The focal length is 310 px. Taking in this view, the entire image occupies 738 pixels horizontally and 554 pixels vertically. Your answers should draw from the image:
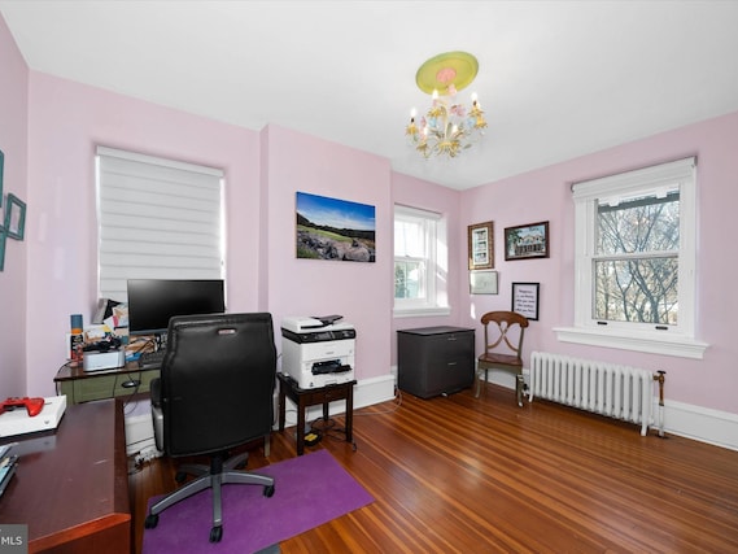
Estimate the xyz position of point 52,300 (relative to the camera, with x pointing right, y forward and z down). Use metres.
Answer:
(-2.20, 2.02, 0.16)

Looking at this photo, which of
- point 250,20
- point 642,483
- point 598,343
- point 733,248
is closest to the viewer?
point 250,20

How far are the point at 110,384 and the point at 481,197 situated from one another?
14.7ft

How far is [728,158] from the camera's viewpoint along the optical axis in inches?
106

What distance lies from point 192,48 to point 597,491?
3785mm

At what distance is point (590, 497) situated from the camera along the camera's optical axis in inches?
78.3

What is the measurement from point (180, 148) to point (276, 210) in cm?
92

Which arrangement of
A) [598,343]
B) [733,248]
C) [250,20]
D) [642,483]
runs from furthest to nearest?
[598,343] → [733,248] → [642,483] → [250,20]

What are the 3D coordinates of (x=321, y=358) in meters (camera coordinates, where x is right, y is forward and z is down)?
(-0.39, 2.43, 0.65)

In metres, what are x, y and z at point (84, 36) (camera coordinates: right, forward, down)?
(-1.70, 1.75, -1.43)

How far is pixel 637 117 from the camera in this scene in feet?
9.01

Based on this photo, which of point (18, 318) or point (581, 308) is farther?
point (581, 308)

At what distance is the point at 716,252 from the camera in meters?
2.75

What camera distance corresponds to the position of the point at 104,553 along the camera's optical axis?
75cm

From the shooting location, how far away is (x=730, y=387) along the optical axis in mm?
2663

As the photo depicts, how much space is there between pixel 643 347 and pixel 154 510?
403 cm

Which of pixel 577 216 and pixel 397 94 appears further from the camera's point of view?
pixel 577 216

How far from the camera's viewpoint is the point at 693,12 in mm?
1701

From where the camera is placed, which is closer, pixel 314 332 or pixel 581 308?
pixel 314 332

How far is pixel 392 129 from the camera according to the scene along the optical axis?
9.50 feet

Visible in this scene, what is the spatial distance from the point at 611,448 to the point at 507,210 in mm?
2728

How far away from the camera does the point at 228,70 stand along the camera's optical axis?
2.07 meters

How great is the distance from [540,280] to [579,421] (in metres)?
1.53
